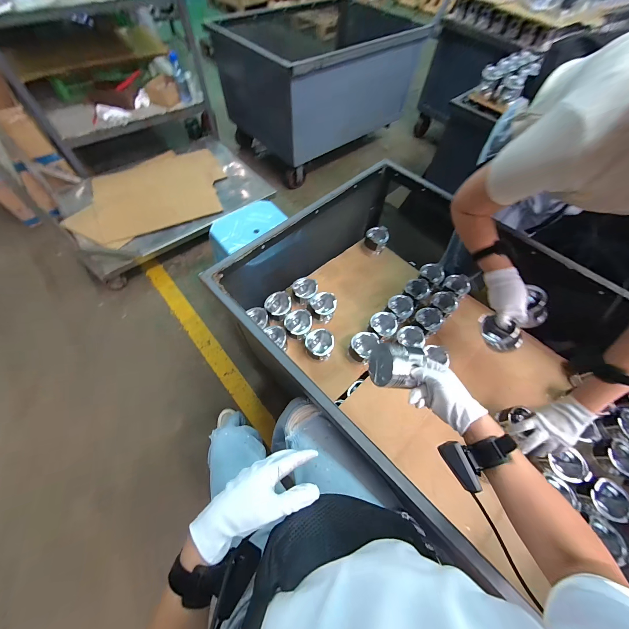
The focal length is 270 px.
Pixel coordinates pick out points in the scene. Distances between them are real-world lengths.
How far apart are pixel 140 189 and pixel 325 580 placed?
1.837 meters

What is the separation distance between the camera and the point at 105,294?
135.8 cm

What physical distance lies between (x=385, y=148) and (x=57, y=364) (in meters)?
2.636

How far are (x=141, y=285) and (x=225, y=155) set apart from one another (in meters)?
1.019

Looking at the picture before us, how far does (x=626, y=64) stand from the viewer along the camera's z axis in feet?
1.248

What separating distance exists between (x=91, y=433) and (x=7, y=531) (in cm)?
34.5

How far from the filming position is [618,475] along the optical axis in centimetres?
64.0

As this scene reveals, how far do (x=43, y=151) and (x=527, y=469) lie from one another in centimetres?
220.9

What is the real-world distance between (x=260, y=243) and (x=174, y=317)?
83.2cm

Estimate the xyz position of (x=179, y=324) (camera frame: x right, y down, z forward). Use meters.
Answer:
(-0.666, 0.047, 1.308)

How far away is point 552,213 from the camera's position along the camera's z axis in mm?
735

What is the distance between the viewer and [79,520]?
978 millimetres

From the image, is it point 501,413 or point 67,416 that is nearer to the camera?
point 501,413

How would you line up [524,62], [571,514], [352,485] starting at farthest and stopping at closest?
[524,62]
[352,485]
[571,514]

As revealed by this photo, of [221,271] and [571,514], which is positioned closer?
[571,514]

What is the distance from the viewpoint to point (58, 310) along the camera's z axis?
1276 mm

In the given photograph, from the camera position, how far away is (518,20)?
1399 mm

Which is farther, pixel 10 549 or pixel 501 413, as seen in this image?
pixel 10 549

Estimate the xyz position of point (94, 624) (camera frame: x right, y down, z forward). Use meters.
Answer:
(-0.628, 0.886, 0.758)

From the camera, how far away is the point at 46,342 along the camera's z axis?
1.198 meters

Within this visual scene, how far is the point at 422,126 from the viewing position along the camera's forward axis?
208.5cm

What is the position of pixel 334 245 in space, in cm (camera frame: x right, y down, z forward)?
(8.4, -28.8, 110.7)

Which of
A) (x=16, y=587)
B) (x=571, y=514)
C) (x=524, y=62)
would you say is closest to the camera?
(x=571, y=514)
